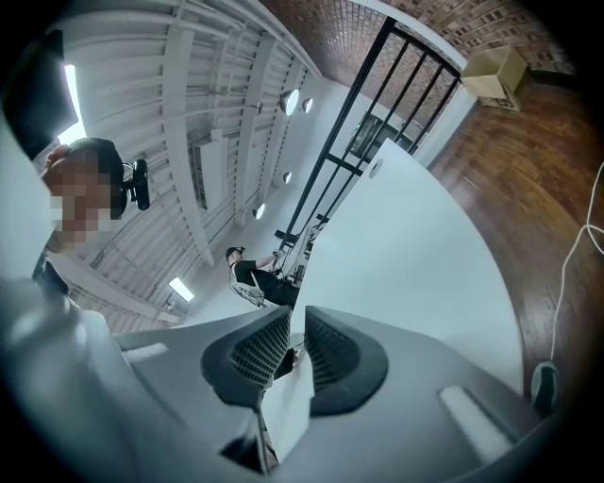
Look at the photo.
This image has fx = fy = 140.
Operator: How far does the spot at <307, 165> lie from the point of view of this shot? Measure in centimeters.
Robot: 559.0 centimeters
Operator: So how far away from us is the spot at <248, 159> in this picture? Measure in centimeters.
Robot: 319.0 centimeters
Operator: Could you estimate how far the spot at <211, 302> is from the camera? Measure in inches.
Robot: 127.8 inches
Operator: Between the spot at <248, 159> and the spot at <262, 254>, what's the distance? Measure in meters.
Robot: 2.769 meters
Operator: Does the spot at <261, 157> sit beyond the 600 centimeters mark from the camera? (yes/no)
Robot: No
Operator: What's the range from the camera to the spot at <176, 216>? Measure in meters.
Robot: 2.108 meters
